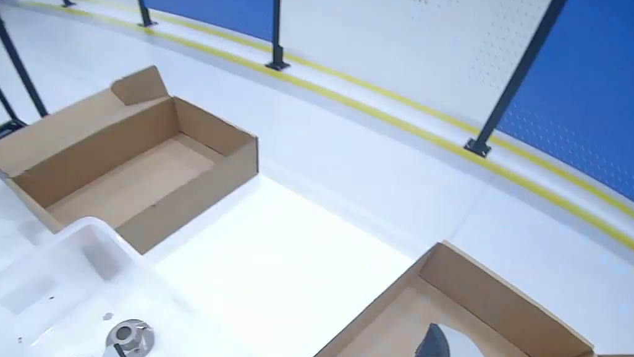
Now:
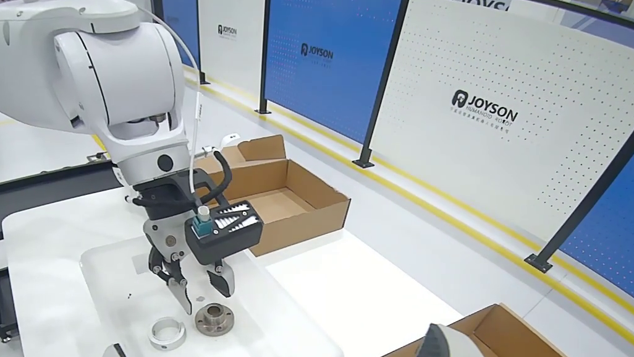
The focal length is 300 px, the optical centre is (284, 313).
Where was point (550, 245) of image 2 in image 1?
[487, 127]
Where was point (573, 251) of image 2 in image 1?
[510, 128]
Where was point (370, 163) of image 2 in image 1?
[285, 63]
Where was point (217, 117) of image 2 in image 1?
[93, 46]
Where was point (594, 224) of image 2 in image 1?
[529, 96]
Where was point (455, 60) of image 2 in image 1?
out of view
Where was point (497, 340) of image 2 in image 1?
[445, 279]
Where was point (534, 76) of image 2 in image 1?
out of view
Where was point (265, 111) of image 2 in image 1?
[150, 22]
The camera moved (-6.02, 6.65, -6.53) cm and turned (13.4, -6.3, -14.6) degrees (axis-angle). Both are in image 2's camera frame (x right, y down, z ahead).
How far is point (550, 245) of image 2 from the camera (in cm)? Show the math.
Match in image 1: (487, 127)
Lens distortion: too large to triangulate
Depth ≈ 164.7 cm
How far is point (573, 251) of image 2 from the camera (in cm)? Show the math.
Match in image 1: (510, 128)
Lens distortion: too large to triangulate
Depth ≈ 157.9 cm
